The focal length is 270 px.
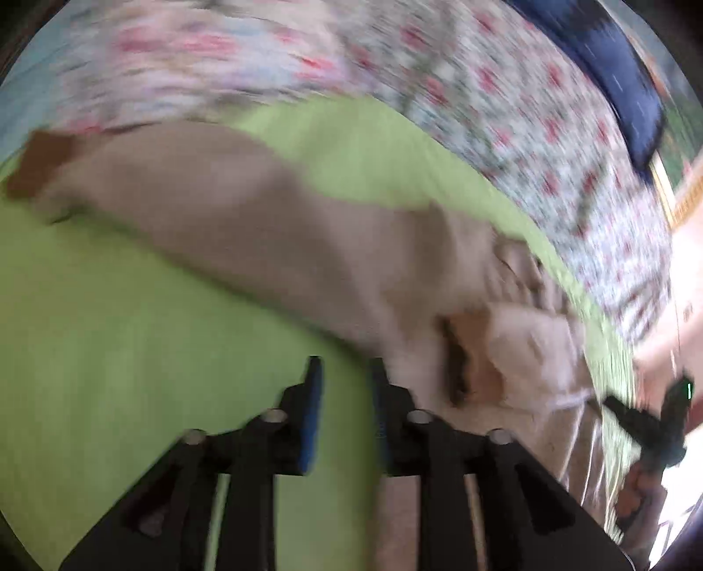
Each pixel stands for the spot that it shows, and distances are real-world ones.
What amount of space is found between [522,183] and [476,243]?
0.292m

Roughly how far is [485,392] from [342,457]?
0.420ft

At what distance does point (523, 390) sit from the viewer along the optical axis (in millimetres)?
221

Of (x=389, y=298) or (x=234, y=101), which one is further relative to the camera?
(x=234, y=101)

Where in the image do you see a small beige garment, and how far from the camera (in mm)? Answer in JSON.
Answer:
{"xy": [273, 220], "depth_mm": 161}

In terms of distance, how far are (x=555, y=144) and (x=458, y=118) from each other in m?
0.198

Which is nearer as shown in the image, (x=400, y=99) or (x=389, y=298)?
(x=389, y=298)

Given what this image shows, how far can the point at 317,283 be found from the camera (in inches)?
6.17

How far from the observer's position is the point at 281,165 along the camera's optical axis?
0.180 meters

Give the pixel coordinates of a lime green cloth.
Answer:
[110, 330]

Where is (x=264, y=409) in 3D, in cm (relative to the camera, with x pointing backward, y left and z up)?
(-12.9, 4.3, -5.9)

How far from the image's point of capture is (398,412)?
0.083 metres

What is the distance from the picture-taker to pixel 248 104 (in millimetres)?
249

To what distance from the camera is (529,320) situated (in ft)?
0.937

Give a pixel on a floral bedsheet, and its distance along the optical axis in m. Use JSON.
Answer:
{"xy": [505, 97], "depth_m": 0.308}

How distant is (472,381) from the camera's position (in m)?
0.183

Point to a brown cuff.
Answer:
[38,160]

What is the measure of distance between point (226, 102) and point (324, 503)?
14.62 inches

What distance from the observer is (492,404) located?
192 millimetres

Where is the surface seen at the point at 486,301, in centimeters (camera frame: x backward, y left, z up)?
(-25.4, -14.4, -0.5)

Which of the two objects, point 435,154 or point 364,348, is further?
point 435,154
